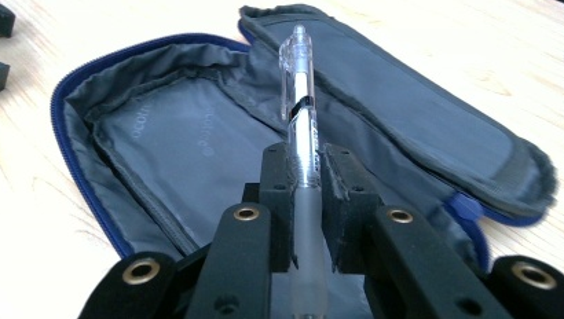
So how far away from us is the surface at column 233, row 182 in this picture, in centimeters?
17.2 centimeters
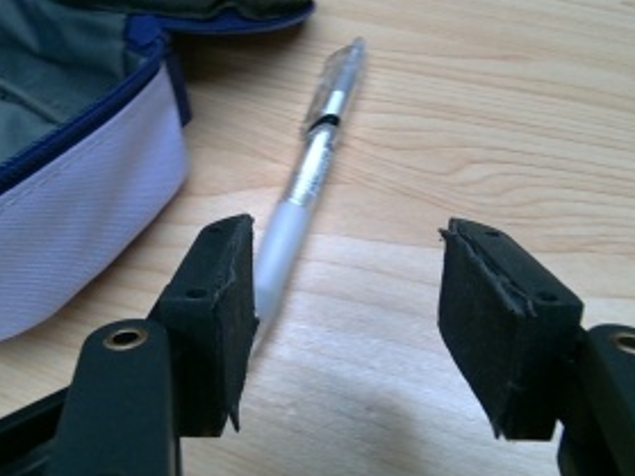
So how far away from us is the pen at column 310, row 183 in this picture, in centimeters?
16.3 centimeters
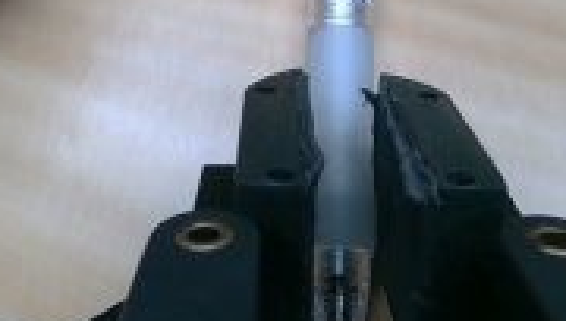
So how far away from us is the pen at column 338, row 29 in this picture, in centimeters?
10.2 centimeters
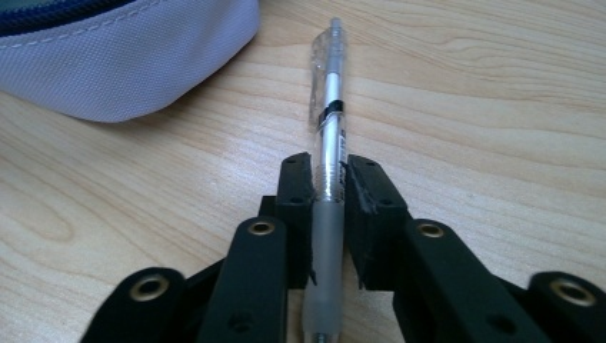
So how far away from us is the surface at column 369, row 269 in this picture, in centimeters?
7.7 centimeters
